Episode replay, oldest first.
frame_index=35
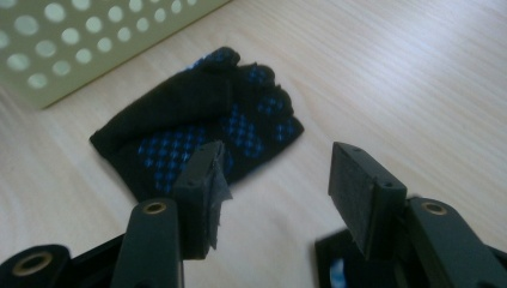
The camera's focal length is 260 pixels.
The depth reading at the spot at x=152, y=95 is 161 mm.
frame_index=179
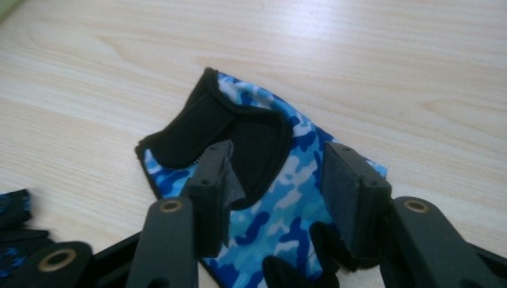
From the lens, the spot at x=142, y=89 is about 172 mm away.
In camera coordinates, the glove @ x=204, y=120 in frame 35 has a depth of 163 mm.
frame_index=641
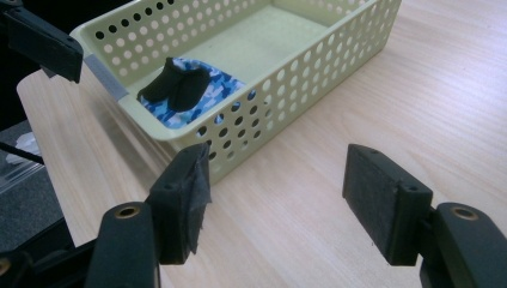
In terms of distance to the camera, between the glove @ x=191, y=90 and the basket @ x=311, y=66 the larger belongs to the glove.
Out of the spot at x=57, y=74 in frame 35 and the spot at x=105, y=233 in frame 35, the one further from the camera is the spot at x=57, y=74 in frame 35.
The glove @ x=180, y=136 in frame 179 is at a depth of 138 mm.
